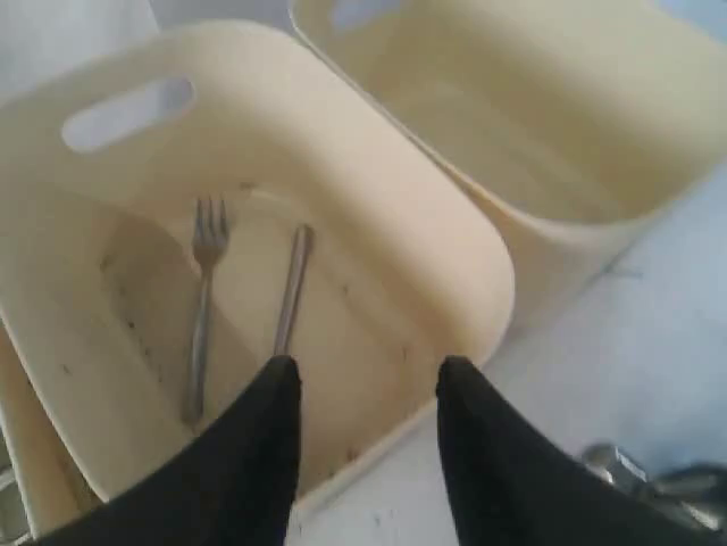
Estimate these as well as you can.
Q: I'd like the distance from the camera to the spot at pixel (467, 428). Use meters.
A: 0.095 meters
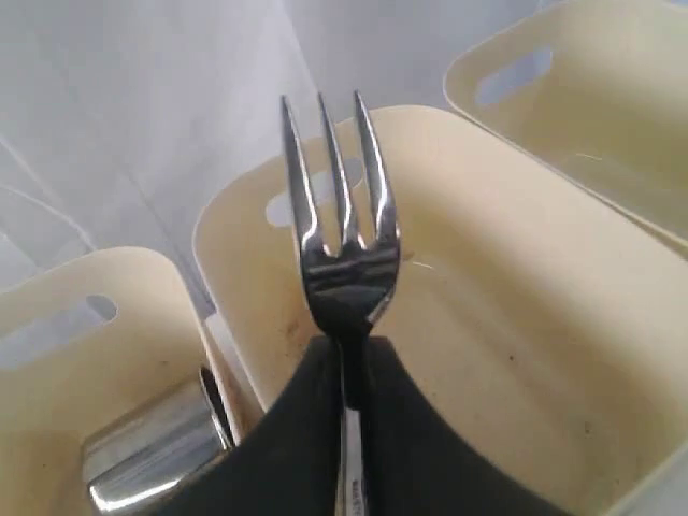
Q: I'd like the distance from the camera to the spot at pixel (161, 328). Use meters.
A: 0.341 meters
